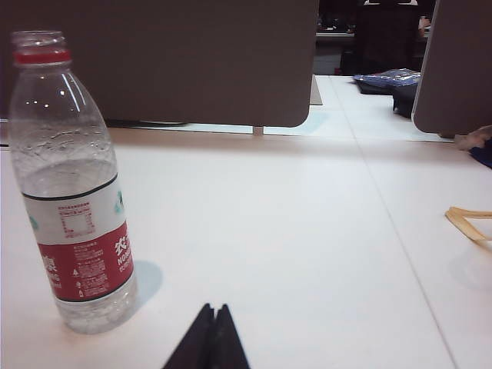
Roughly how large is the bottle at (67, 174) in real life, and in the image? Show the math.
Actual size: about 23.2 cm
Edge pixels: (28, 31), (109, 328)
Apparent size = sqrt((109 - 28)^2 + (328 - 31)^2) = 308 px
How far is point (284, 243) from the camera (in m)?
0.408
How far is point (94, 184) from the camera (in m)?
0.245
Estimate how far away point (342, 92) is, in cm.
113.4
